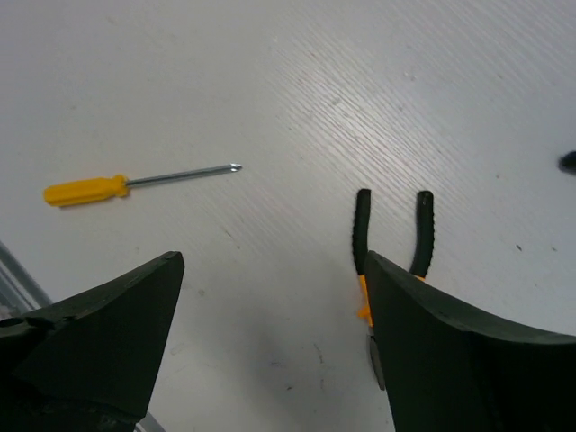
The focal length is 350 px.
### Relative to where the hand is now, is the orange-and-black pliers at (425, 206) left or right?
right

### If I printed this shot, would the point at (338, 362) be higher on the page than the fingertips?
No.

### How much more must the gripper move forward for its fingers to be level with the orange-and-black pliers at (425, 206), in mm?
Close to 82 mm.

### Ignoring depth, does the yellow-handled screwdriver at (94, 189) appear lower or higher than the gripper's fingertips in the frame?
In the frame, the yellow-handled screwdriver at (94, 189) appears higher than the gripper's fingertips.

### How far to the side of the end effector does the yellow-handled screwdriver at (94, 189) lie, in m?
Something like 0.149 m to the left.

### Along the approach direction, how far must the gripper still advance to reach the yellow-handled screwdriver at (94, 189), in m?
Close to 0.114 m.

